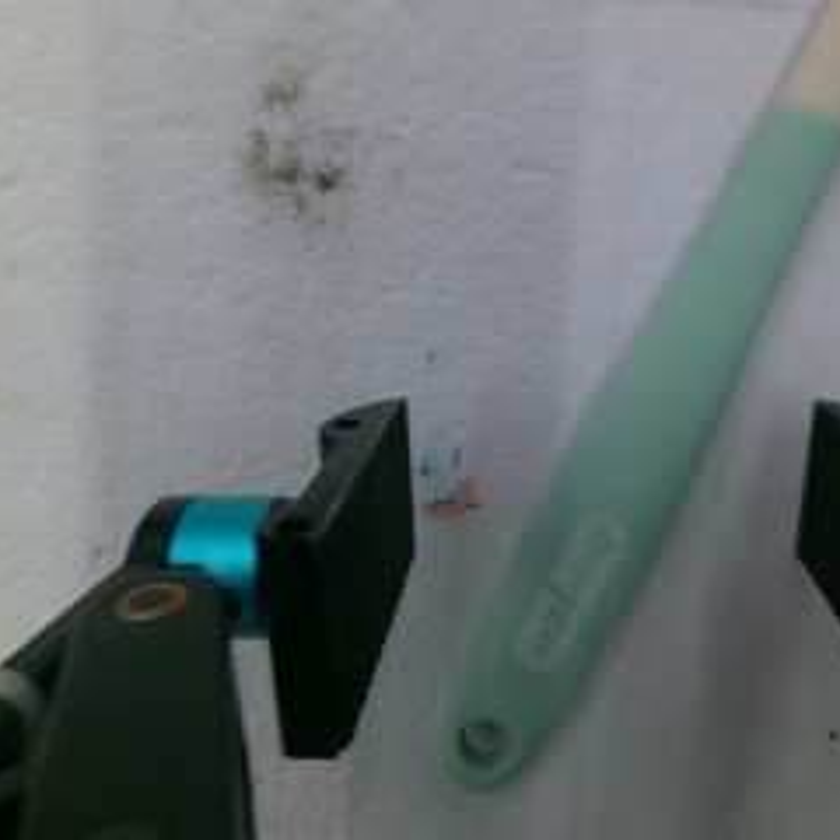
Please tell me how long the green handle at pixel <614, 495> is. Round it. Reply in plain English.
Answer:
I'd put the green handle at pixel <614, 495> at 4in.
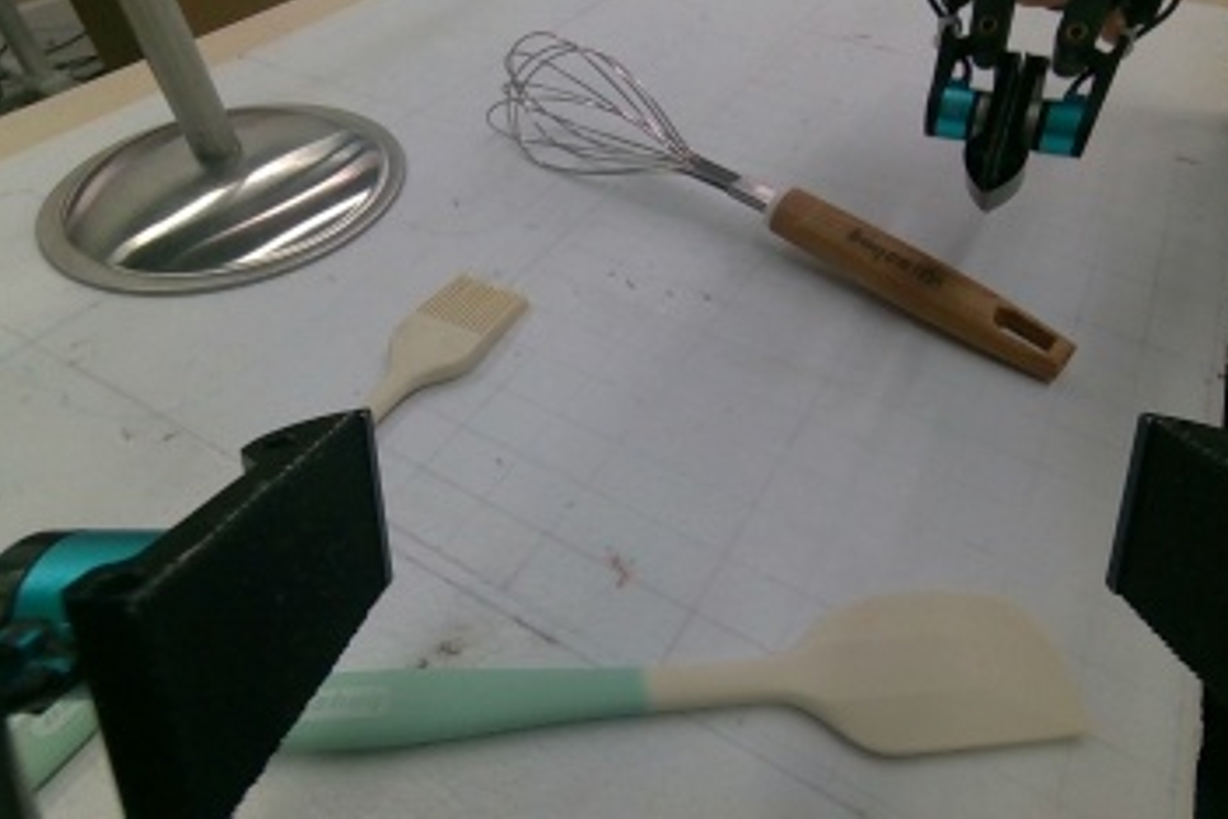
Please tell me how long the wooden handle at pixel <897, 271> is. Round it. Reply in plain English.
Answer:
I'd put the wooden handle at pixel <897, 271> at 5in.
